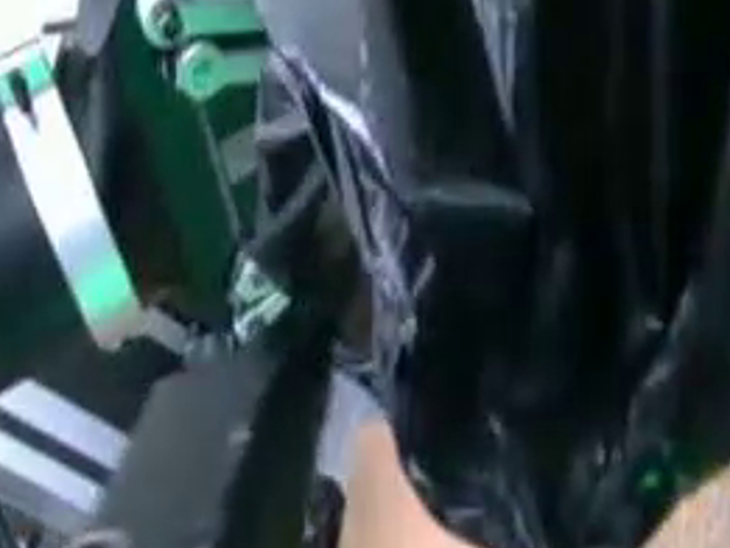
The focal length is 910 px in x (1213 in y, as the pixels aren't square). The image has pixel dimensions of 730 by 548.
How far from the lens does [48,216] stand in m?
0.21

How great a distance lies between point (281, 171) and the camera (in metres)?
0.23

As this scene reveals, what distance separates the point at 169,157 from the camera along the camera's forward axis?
21.8cm

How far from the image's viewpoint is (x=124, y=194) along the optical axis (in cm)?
21.4

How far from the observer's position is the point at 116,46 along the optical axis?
206 mm

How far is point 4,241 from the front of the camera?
207mm

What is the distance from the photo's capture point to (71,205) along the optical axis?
20.8 centimetres

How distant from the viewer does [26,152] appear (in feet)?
0.68

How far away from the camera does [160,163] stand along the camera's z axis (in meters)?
0.22
